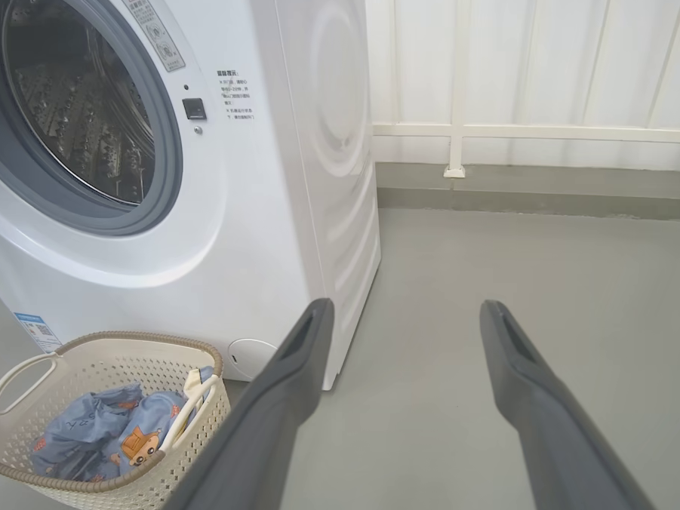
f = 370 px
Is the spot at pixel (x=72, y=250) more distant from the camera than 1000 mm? No
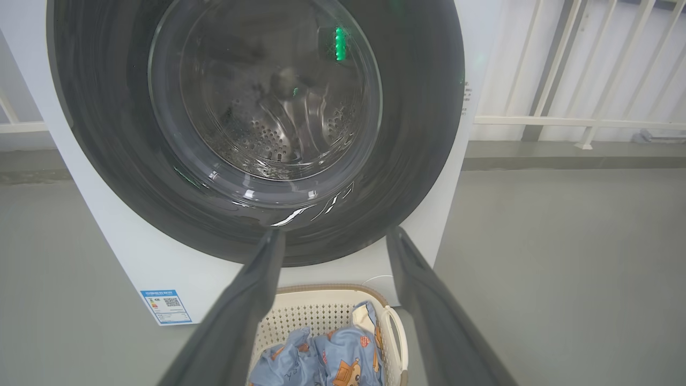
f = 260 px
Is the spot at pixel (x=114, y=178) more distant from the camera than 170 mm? Yes
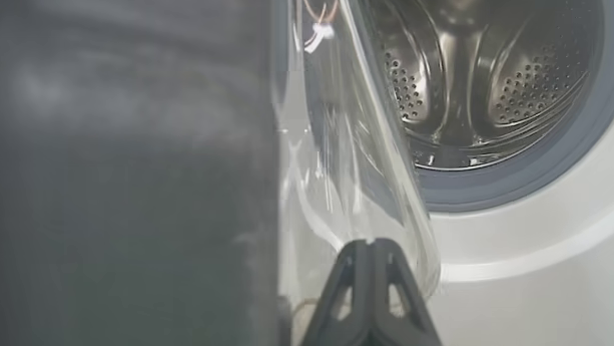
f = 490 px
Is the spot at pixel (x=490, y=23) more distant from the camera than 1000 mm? No
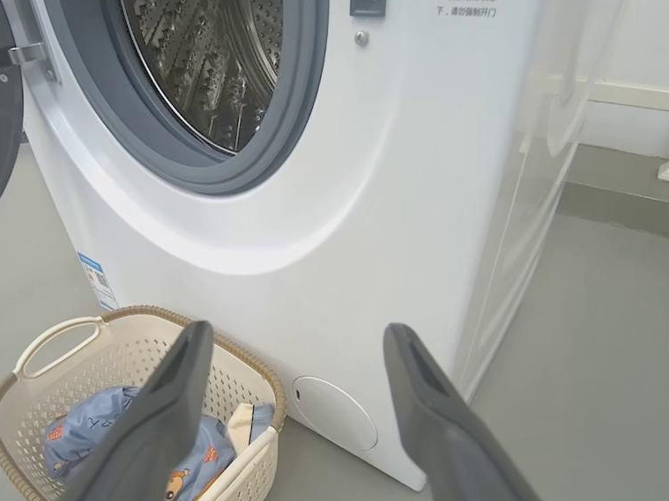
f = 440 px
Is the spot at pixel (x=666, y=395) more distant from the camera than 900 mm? No
